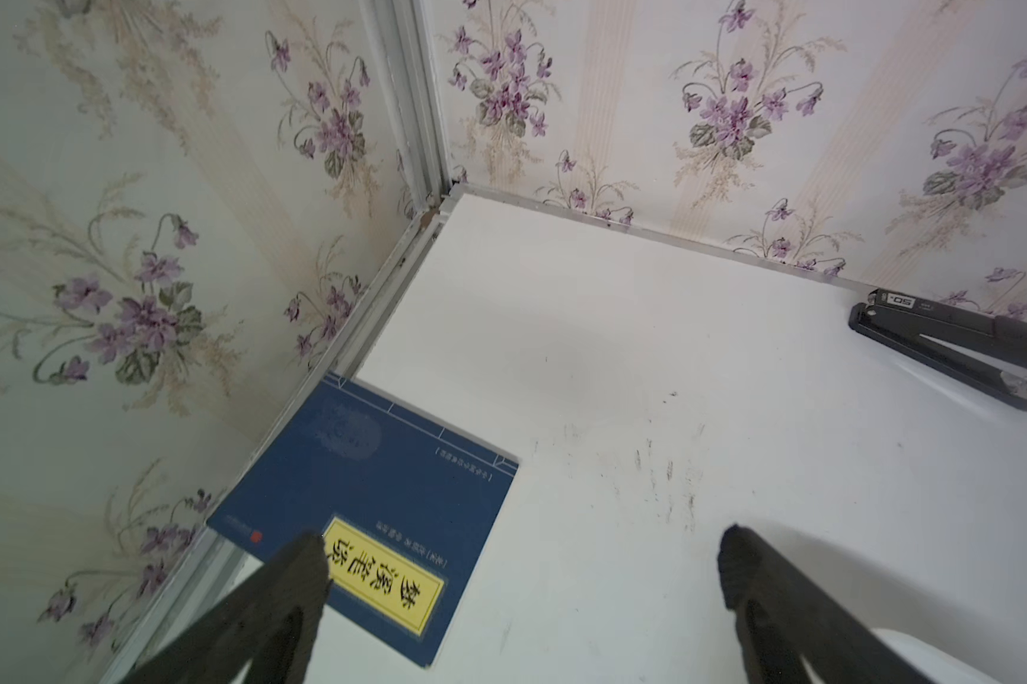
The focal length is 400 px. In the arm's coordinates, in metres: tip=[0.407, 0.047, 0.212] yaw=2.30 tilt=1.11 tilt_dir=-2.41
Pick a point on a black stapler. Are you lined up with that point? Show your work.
Black stapler: at (969, 348)
Where the gripper would land, going straight down: (533, 608)
Error right in the image: about 0.375 m
Error up in the image: about 0.172 m
Image right, in the arm's axes = (cos(yaw), sin(yaw)) = (cos(2.30), sin(2.30)) = (-0.666, 0.746)
Image up, in the arm's axes = (-sin(yaw), cos(yaw)) = (-0.746, -0.666)
Move = error right * image right + error up * image up = 0.375 * (-0.666, 0.746) + 0.172 * (-0.746, -0.666) = (-0.378, 0.165) m
Target = tip + move = (0.407, 0.047) + (-0.378, 0.165) = (0.029, 0.212) m
Length of the move = sqrt((-0.378)^2 + 0.165^2) = 0.412 m
Lined up (within 0.02 m)? 0.412 >= 0.02, so no
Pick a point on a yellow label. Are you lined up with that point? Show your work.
Yellow label: at (385, 575)
Where the gripper would land, going straight down: (533, 608)
Error right in the image: about -0.099 m
Error up in the image: about 0.016 m
Image right, in the arm's axes = (cos(yaw), sin(yaw)) = (cos(2.30), sin(2.30)) = (-0.666, 0.746)
Image up, in the arm's axes = (-sin(yaw), cos(yaw)) = (-0.746, -0.666)
Move = error right * image right + error up * image up = -0.099 * (-0.666, 0.746) + 0.016 * (-0.746, -0.666) = (0.054, -0.085) m
Target = tip + move = (0.407, 0.047) + (0.054, -0.085) = (0.461, -0.038) m
Length of the move = sqrt(0.054^2 + (-0.085)^2) = 0.101 m
Lined up (within 0.02 m)? 0.101 >= 0.02, so no
